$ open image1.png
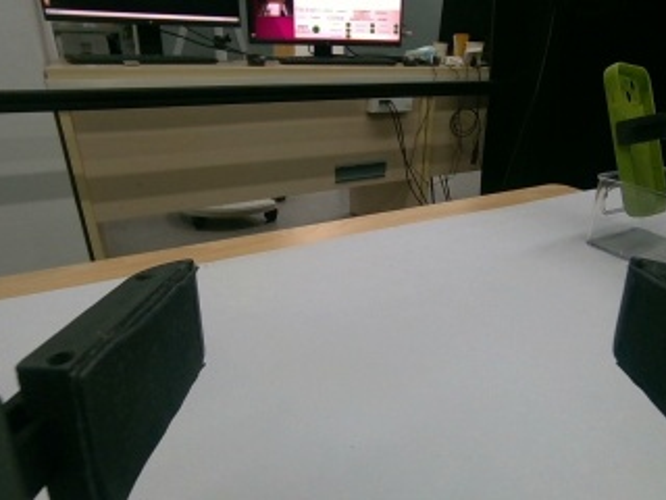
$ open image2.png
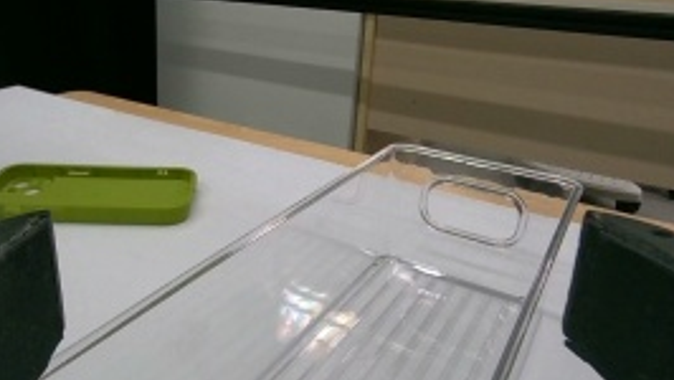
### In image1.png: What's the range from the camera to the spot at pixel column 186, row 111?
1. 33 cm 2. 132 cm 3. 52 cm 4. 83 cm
2

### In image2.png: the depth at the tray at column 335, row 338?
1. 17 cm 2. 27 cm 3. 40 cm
2

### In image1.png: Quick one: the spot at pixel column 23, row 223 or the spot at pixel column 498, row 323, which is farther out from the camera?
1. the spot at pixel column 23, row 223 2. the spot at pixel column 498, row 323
1

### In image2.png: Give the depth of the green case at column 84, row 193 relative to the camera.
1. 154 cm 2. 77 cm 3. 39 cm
3

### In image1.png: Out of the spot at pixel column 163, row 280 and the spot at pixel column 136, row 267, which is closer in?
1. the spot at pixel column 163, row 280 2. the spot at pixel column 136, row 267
1

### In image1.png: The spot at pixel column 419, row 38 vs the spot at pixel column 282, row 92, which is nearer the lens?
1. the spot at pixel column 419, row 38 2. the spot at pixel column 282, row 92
2

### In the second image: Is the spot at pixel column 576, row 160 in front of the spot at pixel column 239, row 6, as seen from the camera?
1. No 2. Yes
2

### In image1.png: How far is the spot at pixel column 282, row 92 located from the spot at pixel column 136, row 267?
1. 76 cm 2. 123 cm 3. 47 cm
1

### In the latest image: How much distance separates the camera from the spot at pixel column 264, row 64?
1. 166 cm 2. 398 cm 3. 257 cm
1

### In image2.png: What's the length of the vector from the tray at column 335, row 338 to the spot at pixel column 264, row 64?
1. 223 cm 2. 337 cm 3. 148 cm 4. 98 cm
3

